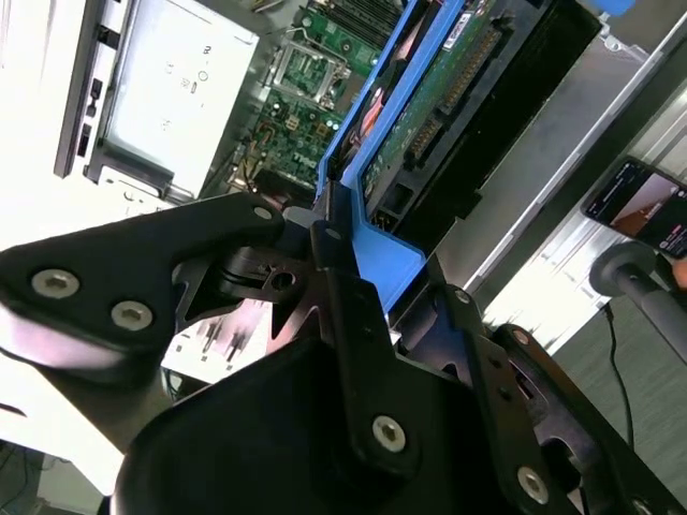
* **3D distance between the surface at 276,226 and the surface at 412,180:** 46 millimeters.
* **the surface at 276,226 distance to camera:** 107 millimeters.
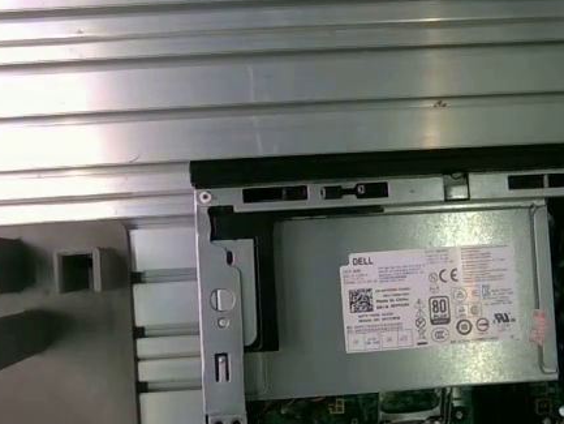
* **3D distance between the surface at 76,76 and the surface at 482,42:** 309 millimeters.
* **the surface at 340,179 distance to camera:** 216 millimeters.
